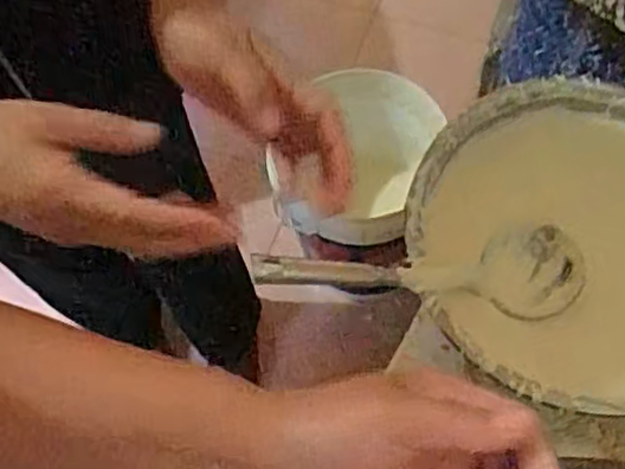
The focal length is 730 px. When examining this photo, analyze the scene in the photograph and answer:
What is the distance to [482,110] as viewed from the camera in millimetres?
827

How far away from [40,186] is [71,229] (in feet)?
0.105

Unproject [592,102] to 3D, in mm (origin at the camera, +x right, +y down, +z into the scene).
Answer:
(324, -153, 820)

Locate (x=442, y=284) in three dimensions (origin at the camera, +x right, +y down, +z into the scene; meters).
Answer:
(0.134, 0.052, 0.739)

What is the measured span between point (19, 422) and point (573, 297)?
22.43 inches

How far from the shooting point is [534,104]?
0.826m

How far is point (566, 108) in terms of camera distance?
0.825 meters

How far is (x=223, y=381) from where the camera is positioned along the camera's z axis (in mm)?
350

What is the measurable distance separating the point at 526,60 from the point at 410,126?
317 millimetres

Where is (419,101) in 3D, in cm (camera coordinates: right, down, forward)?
(19.5, -23.7, 131.2)

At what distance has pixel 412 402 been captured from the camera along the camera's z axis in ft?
1.040

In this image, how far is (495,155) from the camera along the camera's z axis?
82.3 cm

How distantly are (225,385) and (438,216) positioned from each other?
46.5 cm

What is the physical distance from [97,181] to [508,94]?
1.839 ft

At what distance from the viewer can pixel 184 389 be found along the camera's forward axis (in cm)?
34.6

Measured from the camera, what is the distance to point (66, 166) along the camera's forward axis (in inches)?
15.36

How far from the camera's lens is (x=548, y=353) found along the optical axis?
72.8 cm
